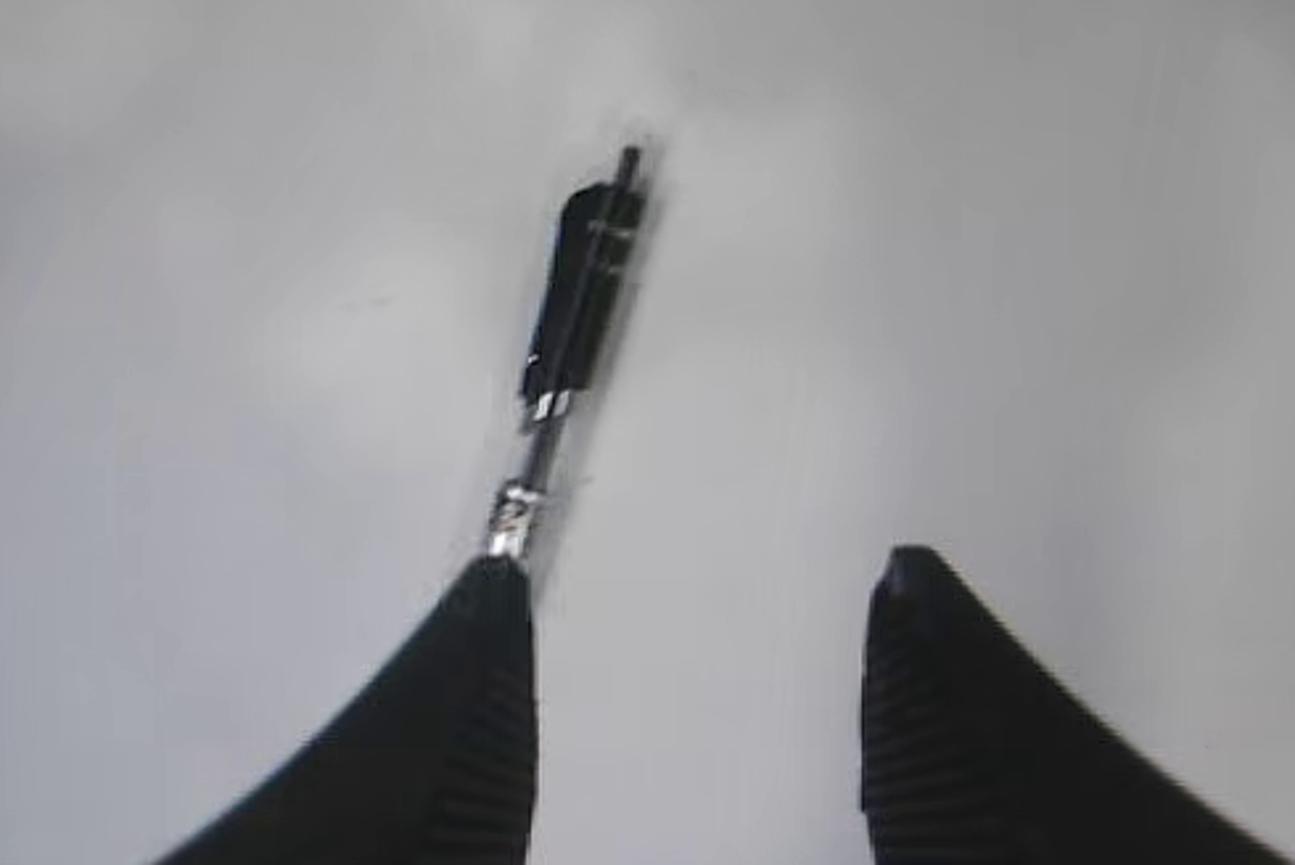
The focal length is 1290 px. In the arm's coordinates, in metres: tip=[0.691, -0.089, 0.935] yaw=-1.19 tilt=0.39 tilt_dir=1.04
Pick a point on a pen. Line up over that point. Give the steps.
Pen: pixel (577, 300)
Going straight down, the gripper lands at: (852, 362)
Gap right in the picture: about -0.054 m
Gap up in the picture: about 0.012 m
Picture right, in the arm's axes = (cos(yaw), sin(yaw)) = (cos(-1.19), sin(-1.19)) = (0.372, -0.928)
Picture up, in the arm's axes = (-sin(yaw), cos(yaw)) = (0.928, 0.372)
Move = gap right * picture right + gap up * picture up = -0.054 * (0.372, -0.928) + 0.012 * (0.928, 0.372) = (-0.009, 0.055) m
New position = tip + move = (0.691, -0.089) + (-0.009, 0.055) = (0.682, -0.034) m
Distance to move = sqrt((-0.009)^2 + 0.055^2) = 0.056 m
Lined up before the move (within 0.02 m)? 0.056 >= 0.02, so no
